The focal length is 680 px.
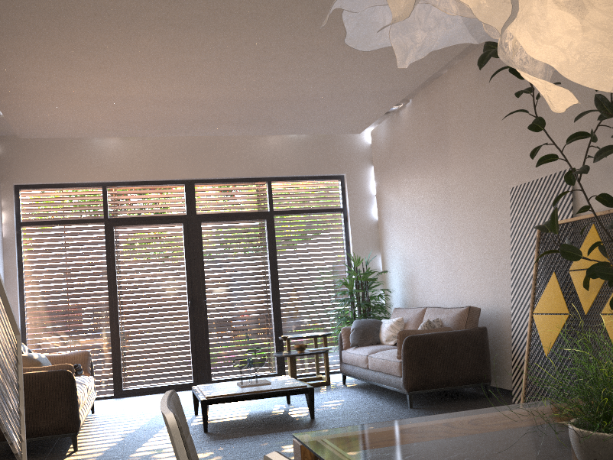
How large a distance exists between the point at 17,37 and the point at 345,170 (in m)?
5.34

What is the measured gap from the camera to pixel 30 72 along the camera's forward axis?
6434 millimetres

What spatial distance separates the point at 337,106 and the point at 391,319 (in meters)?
2.67

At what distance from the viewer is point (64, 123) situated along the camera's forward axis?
817 cm

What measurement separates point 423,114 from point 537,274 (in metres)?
3.16

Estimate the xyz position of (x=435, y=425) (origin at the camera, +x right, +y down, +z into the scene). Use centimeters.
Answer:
(38, 57, 197)

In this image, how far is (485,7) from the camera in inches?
48.9

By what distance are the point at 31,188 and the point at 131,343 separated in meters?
2.44

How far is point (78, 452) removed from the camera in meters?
5.58

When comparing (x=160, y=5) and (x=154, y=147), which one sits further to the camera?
(x=154, y=147)

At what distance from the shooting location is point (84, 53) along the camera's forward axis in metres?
6.06

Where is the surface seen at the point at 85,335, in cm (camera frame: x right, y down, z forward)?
(-295, 142, 908)

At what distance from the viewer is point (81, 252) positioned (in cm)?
919

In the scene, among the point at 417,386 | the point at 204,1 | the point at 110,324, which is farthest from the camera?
the point at 110,324

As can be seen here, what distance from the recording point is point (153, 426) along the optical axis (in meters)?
6.54

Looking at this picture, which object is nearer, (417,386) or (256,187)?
(417,386)

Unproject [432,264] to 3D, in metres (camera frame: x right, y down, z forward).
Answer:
(1.55, 0.42, 8.26)

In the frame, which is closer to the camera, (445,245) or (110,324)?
(445,245)

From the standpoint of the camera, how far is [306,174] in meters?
9.89

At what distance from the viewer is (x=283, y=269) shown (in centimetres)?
982

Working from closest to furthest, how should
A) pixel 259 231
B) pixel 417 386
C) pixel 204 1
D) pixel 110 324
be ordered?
pixel 204 1, pixel 417 386, pixel 110 324, pixel 259 231

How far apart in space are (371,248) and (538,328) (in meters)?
4.49

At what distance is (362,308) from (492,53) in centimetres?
519
